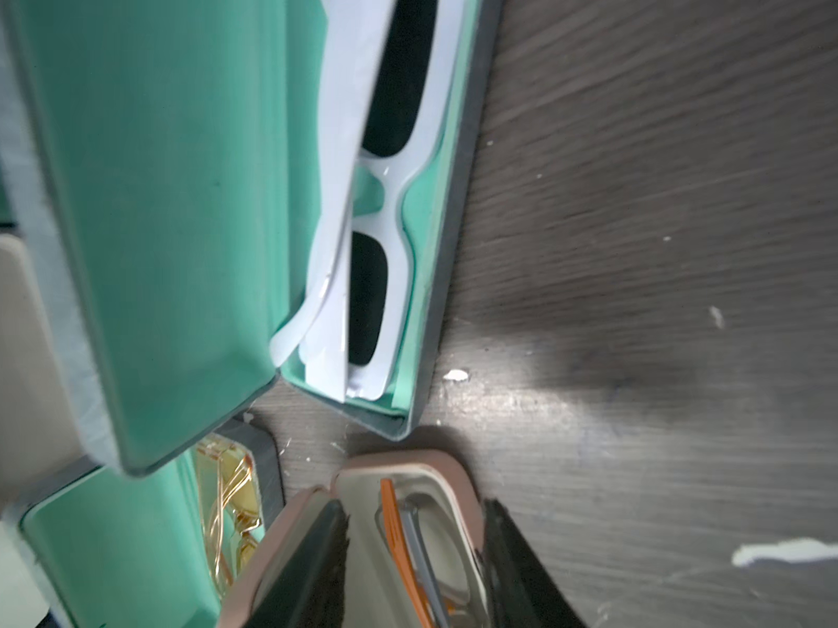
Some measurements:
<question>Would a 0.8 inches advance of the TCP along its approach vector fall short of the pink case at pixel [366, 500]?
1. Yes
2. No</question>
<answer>1</answer>
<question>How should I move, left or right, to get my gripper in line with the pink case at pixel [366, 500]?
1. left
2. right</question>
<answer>1</answer>
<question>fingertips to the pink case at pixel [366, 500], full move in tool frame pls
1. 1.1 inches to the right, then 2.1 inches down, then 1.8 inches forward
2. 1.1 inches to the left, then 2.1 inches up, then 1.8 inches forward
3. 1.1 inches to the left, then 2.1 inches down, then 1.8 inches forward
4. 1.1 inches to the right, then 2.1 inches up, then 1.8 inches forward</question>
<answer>3</answer>
